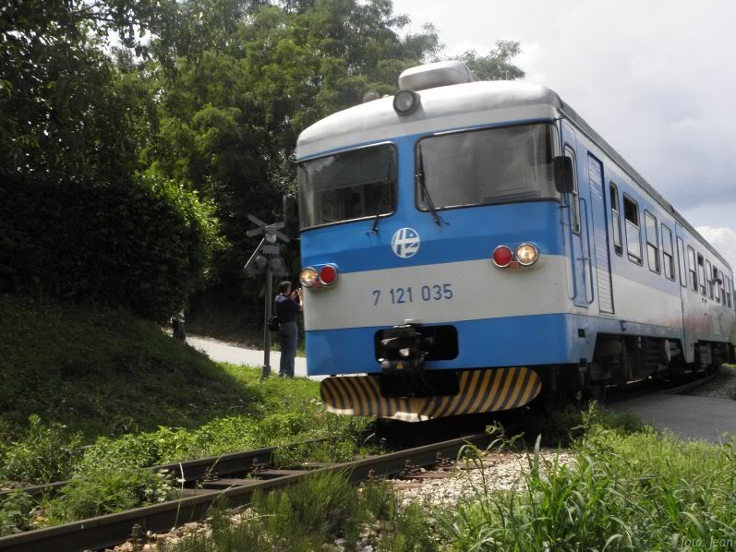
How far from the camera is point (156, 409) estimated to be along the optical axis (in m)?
10.8

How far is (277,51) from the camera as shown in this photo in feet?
107

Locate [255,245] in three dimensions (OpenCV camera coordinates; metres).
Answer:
(-4.35, -1.19, 32.90)

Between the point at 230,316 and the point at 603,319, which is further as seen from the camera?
the point at 230,316

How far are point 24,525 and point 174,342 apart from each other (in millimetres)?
9669

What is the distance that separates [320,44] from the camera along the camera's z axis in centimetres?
3284

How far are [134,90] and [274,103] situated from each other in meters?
17.7

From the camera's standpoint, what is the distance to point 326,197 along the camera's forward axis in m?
8.62

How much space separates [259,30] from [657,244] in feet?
85.2

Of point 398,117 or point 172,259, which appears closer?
point 398,117

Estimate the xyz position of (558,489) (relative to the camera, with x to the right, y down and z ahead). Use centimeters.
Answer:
(84, 95, 378)

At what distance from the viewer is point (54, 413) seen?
9811mm

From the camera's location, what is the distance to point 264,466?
6558 millimetres

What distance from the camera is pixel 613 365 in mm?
9837

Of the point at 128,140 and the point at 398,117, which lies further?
the point at 128,140

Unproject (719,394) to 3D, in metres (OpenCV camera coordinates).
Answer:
(6.39, 2.15, 15.49)

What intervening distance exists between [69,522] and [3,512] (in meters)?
0.43

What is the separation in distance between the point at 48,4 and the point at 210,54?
8.90 feet

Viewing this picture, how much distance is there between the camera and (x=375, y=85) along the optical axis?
30.1 m

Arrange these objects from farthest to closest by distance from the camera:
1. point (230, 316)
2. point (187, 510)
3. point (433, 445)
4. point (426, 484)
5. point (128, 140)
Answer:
1. point (230, 316)
2. point (128, 140)
3. point (433, 445)
4. point (426, 484)
5. point (187, 510)

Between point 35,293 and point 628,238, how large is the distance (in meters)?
8.54

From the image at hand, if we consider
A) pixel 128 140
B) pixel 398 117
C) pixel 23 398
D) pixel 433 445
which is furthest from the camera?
pixel 128 140

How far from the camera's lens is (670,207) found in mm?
14112
